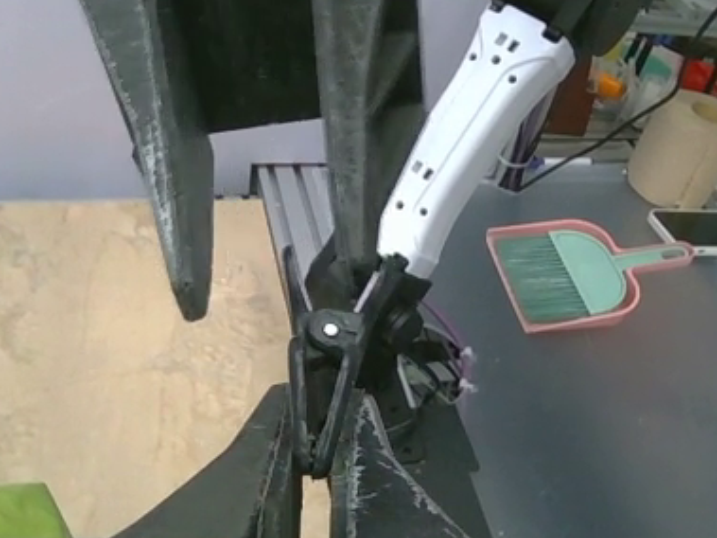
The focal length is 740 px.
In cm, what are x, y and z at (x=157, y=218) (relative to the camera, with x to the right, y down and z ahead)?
(-4.2, -1.0, 15.6)

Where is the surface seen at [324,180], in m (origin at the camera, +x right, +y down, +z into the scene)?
(-0.038, -0.099, 0.837)

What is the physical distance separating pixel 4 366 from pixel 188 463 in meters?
0.175

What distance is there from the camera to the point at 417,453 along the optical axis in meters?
0.593

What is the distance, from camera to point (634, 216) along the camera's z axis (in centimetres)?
87.8

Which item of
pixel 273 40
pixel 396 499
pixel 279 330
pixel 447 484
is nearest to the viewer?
pixel 396 499

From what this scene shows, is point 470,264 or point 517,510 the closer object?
point 517,510

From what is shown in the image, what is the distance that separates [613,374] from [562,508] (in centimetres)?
16.7

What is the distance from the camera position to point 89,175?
0.779 m

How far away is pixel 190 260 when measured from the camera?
6.23 inches

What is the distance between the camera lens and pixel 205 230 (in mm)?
179

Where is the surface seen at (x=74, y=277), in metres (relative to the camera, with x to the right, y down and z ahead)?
(-0.261, 0.008, 0.678)

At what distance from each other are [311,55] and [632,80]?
0.941 m

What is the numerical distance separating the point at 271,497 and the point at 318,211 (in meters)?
0.711

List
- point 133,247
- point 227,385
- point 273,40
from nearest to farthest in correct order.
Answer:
point 273,40, point 227,385, point 133,247

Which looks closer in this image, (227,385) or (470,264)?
(227,385)

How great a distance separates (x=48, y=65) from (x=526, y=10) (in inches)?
17.60

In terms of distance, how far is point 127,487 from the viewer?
53.9 centimetres

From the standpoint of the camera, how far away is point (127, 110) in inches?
6.22

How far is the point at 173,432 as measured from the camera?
22.80 inches

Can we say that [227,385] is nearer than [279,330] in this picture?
Yes

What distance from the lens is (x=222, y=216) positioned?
773mm

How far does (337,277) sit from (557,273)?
310 mm
